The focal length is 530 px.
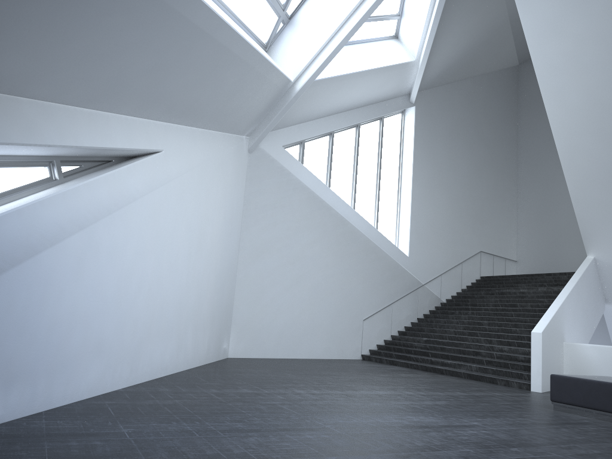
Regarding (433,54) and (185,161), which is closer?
(185,161)

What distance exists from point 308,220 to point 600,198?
807 cm

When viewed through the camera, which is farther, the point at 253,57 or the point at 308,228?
the point at 308,228

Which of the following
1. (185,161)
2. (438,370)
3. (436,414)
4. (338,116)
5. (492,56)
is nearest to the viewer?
(436,414)

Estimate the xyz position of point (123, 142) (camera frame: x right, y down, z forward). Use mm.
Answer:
(-2520, -1200, 7314)

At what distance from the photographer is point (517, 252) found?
25.4 m

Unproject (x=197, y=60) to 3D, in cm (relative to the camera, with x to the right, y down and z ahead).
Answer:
(-160, -250, 783)

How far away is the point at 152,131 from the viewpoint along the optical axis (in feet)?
27.4

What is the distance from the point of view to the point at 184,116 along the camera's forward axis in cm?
940

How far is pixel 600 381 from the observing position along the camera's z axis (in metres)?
7.98

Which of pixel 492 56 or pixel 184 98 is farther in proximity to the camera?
pixel 492 56

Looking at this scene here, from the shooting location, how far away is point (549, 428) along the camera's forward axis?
679cm

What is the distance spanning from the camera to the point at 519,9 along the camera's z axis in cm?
1184

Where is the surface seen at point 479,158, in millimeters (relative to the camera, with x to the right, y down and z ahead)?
(7686, -3173, 23544)

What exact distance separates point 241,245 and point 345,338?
4947 millimetres

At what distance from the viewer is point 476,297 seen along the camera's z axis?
790 inches

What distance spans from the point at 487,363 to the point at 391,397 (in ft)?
19.3

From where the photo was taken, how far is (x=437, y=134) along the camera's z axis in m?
21.4

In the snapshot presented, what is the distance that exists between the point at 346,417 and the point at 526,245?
21031 millimetres

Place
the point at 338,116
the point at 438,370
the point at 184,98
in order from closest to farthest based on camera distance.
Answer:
the point at 184,98, the point at 438,370, the point at 338,116

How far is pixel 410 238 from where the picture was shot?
64.5ft

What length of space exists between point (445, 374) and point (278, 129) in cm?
823

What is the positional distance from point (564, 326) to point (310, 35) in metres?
9.38
